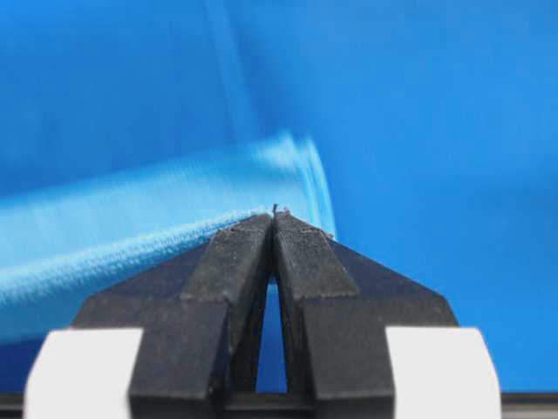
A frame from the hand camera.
Of the spot at (410, 362) and the spot at (316, 160), which one is farther from the camera? -> The spot at (316, 160).
What's the depth of the spot at (195, 354) in this frame (millimeters)? No need to be exact. -> Roughly 68 mm.
Camera distance of the spot at (483, 133) (millimeters)? No need to be exact. -> Roughly 229 mm.
What depth does the camera see the spot at (541, 78) at (millimeters)? No need to be exact. -> Roughly 232 mm.
What's the spatial distance between the spot at (541, 78) and the spot at (19, 21) (millimeters)? No need to be exact. -> Roughly 250 mm.
